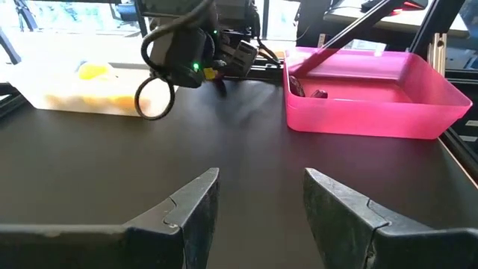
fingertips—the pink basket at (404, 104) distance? roughly 30.7 cm
